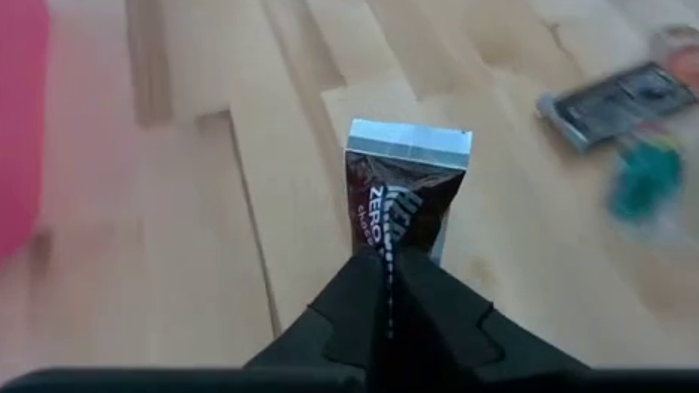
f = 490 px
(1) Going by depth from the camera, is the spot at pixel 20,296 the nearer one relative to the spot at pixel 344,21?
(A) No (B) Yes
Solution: B
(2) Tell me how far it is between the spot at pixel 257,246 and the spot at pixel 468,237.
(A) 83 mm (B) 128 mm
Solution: A
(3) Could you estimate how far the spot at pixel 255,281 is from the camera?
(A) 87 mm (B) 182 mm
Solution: B
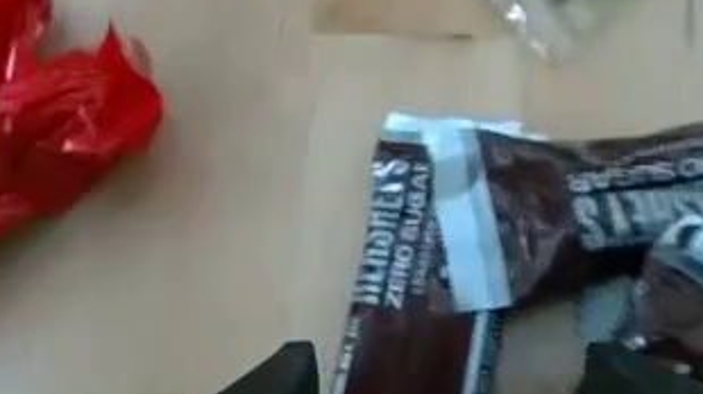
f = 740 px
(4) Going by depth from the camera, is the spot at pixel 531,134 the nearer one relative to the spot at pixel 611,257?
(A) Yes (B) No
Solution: B
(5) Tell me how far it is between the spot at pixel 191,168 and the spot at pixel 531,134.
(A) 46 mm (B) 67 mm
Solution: B
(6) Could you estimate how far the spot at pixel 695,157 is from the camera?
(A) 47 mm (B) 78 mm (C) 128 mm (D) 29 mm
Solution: C
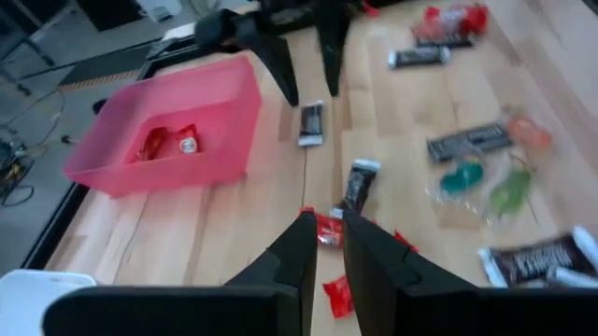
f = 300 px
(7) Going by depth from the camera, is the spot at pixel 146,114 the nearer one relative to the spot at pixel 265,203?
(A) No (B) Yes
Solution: A
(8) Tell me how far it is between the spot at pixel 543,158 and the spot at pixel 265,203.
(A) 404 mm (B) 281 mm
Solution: B
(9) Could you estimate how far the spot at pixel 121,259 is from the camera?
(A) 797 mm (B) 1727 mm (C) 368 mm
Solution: C
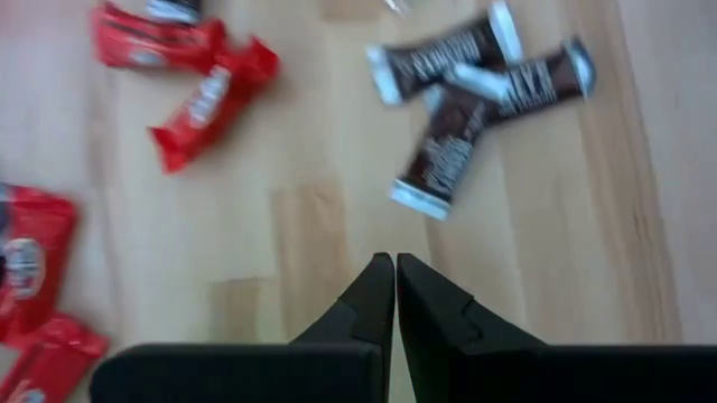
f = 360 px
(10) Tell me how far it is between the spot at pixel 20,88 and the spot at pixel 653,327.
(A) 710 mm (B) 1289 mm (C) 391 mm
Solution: C
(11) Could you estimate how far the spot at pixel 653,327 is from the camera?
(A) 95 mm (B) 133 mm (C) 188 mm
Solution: C
